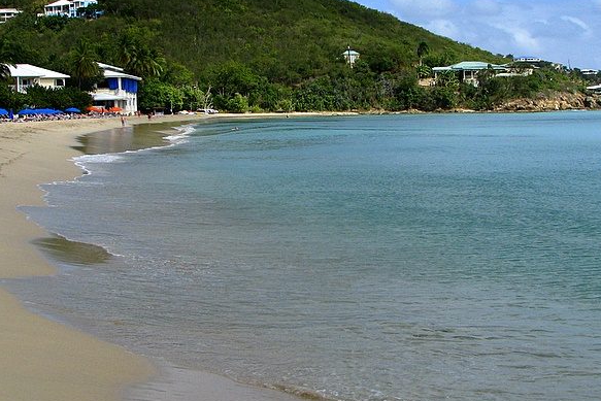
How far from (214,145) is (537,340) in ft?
126

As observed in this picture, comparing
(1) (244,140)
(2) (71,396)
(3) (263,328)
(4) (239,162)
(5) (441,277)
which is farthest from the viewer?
(1) (244,140)

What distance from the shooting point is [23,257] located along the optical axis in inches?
489

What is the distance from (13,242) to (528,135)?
55.0 m

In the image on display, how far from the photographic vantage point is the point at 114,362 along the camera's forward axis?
769 centimetres

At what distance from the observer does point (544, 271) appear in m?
12.7

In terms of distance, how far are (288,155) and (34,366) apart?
1289 inches

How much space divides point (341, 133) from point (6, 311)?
5872cm

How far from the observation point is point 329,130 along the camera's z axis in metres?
73.6

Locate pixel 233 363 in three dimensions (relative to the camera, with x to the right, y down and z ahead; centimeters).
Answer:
(-61, 147, 799)

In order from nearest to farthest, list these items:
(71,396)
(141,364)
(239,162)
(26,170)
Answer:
(71,396)
(141,364)
(26,170)
(239,162)

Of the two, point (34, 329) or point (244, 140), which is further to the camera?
point (244, 140)

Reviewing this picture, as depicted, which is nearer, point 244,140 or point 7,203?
point 7,203

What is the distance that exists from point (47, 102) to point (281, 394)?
237 feet

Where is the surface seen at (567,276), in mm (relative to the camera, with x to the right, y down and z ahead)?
(3751, 1068, 12385)

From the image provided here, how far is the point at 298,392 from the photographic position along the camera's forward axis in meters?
7.22

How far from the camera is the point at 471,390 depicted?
24.1 ft

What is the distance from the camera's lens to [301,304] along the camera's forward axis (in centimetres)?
1036

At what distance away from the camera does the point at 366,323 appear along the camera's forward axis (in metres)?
9.54

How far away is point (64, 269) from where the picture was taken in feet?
39.2

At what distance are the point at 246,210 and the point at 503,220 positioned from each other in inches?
217

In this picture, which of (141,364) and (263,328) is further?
(263,328)

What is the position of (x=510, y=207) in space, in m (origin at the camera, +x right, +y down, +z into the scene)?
(4.95, 0.17, 20.67)
